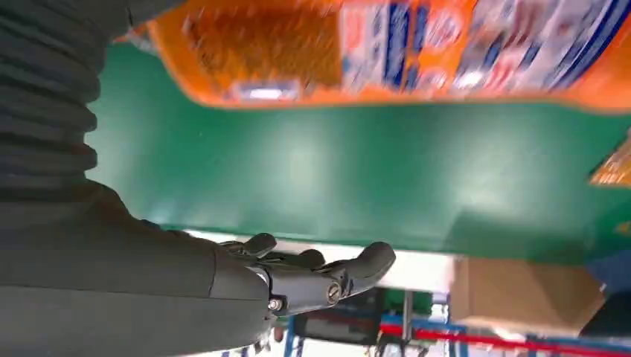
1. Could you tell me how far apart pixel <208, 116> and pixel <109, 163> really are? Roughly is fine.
22 cm.
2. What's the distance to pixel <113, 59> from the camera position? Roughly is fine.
23 cm.
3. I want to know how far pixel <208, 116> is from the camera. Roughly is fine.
28 cm.
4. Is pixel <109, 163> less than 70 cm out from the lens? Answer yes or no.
Yes.
